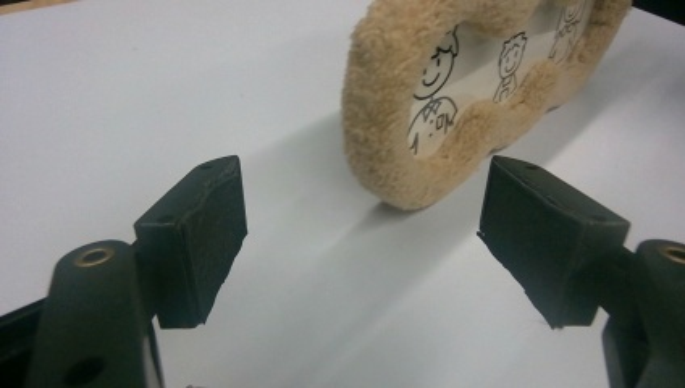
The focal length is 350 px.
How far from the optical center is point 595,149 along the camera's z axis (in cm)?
27.1

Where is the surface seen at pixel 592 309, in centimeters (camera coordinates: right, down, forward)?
(5.6, 2.6, 7.7)

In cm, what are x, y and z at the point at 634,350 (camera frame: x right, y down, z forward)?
(5.4, 2.9, 6.4)

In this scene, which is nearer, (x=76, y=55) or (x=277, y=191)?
(x=277, y=191)

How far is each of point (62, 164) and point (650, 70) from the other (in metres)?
0.53

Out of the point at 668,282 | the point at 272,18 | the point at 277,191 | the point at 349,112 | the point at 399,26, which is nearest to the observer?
the point at 668,282

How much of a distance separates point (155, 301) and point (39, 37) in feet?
1.14

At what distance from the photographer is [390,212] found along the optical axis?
21.3 cm

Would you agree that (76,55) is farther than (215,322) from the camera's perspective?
Yes

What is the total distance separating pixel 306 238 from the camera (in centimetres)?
19.6

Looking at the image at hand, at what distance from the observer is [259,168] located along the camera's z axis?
0.23 meters

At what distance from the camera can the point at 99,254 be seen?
0.07 metres

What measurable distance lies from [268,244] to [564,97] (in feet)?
0.92

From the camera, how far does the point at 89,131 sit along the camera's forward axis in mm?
231

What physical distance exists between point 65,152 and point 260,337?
0.17m

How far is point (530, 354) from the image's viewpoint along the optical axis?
167 millimetres

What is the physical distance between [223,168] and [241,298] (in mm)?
98

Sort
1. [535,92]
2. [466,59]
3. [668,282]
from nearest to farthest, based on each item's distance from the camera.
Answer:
[668,282]
[466,59]
[535,92]

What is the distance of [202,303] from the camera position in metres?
0.08

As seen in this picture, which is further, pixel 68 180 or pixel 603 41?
pixel 603 41

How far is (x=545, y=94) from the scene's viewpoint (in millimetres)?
257

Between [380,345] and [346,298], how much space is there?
0.089 feet

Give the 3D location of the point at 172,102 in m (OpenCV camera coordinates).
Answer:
(-0.125, -0.067, 0.257)
